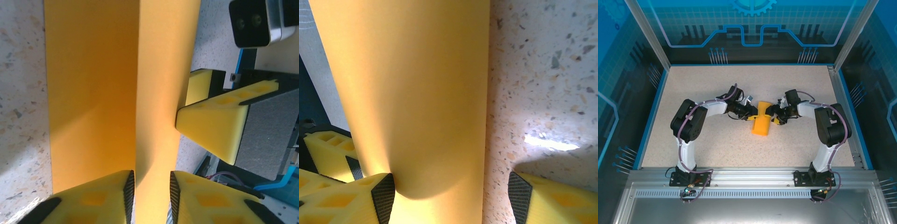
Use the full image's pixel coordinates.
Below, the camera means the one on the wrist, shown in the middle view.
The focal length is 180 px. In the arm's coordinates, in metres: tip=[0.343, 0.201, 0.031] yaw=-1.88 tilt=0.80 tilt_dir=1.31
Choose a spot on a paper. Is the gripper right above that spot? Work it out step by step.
Paper: at (411, 93)
Spot straight below the gripper: (452, 181)
Error right in the image ≈ -0.007 m
Error up in the image ≈ 0.049 m
Image right, in the arm's axes = (cos(yaw), sin(yaw)) = (cos(-1.88), sin(-1.88)) = (-0.304, -0.953)
Image up, in the arm's axes = (-sin(yaw), cos(yaw)) = (0.953, -0.304)
Move = error right * image right + error up * image up = -0.007 * (-0.304, -0.953) + 0.049 * (0.953, -0.304) = (0.049, -0.008) m
Goal = tip + move = (0.343, 0.201) + (0.049, -0.008) = (0.392, 0.193) m
Length of the move = sqrt(0.049^2 + (-0.008)^2) = 0.050 m
Lined up (within 0.02 m)? 0.050 >= 0.02, so no
